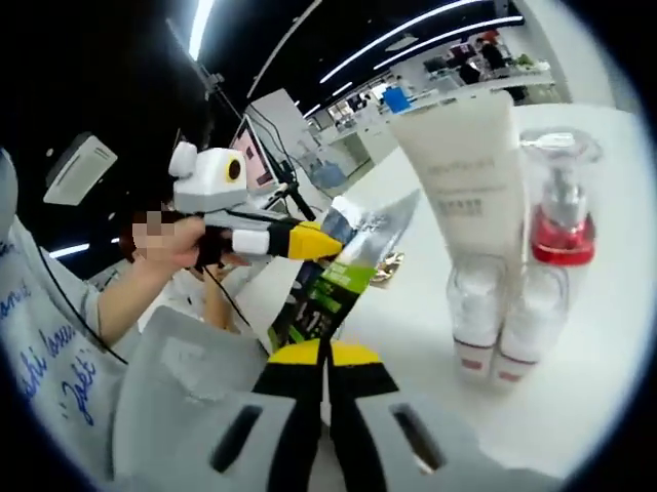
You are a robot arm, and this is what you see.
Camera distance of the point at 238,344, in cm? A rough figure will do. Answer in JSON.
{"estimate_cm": 30}

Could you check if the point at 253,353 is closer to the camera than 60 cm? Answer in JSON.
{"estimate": true}

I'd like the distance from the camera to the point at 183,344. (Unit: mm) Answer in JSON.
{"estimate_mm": 218}

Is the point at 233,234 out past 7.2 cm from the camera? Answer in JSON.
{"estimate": true}

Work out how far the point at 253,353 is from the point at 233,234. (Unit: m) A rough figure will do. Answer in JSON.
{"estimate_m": 0.22}

